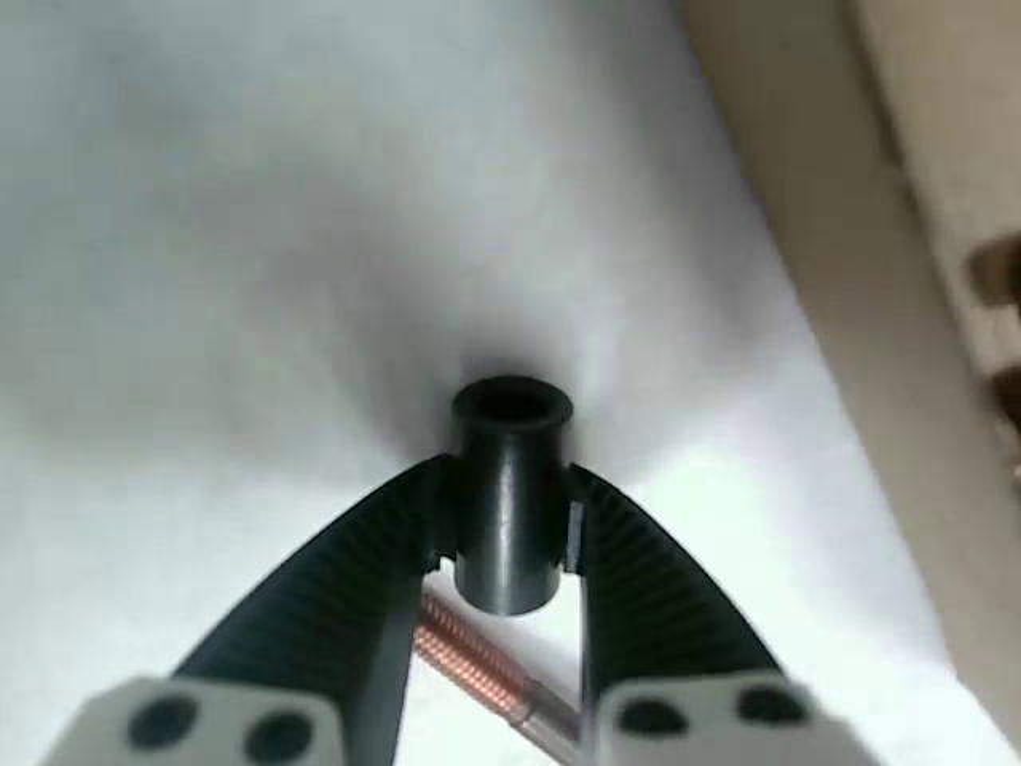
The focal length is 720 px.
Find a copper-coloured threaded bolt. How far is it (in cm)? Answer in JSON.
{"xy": [479, 669], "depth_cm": 12.1}
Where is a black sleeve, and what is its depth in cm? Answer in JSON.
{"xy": [511, 463], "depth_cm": 9.9}
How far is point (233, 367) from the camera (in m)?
0.106
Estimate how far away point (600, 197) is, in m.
0.092
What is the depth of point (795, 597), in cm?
12.1
